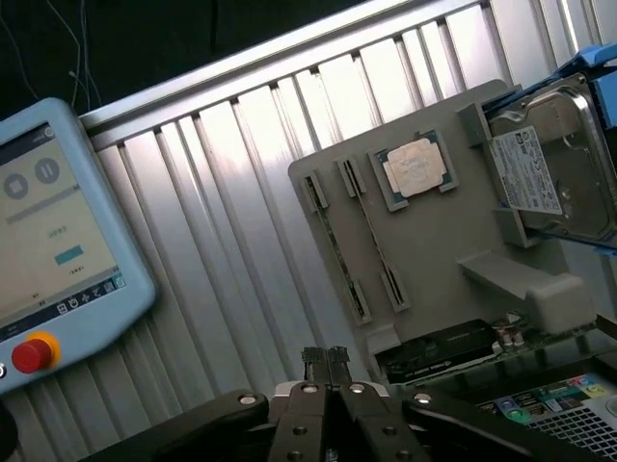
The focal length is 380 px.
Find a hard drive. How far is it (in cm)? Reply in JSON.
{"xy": [551, 173], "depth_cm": 24.0}
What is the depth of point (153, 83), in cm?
115.2
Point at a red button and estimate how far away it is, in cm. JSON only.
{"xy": [32, 355], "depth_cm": 33.6}
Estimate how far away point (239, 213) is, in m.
0.36
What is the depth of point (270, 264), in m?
0.37
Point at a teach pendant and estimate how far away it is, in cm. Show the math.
Location: (57, 242)
Edges: (78, 118), (78, 361)
Size in pixels = 361 - 118 = 243 px
Real size ≈ 22.6 cm
Depth = focal length × real size / size in pixels = 380 × 22.6 / 243 = 35.3 cm
